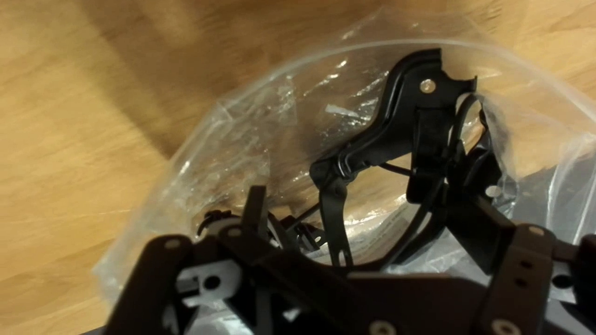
Need depth of pixel (x=132, y=39) from the camera. (Unit: cm) A rough figure will do.
14 centimeters
please estimate depth for pixel (x=106, y=147)
(Unit: cm) A rough figure will do.
18 centimeters
Which object has the greater depth, pixel (x=92, y=61) or pixel (x=565, y=256)?
pixel (x=92, y=61)
